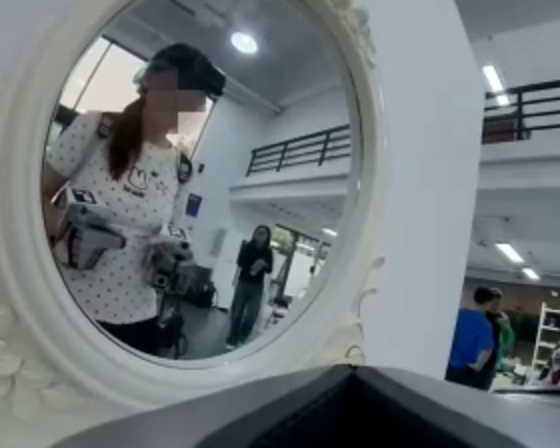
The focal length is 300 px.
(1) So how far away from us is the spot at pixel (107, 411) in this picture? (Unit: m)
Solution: I'd say 0.295 metres.
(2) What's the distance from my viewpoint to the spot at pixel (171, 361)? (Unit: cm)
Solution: Depth: 36.0 centimetres.
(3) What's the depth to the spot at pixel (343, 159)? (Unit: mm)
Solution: The camera is 513 millimetres from the spot at pixel (343, 159).
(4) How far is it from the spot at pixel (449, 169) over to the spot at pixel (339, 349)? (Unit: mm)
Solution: Estimated: 604 millimetres.
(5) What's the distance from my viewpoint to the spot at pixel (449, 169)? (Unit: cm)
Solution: 76.3 centimetres or so.
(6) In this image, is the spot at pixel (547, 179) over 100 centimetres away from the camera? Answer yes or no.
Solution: Yes
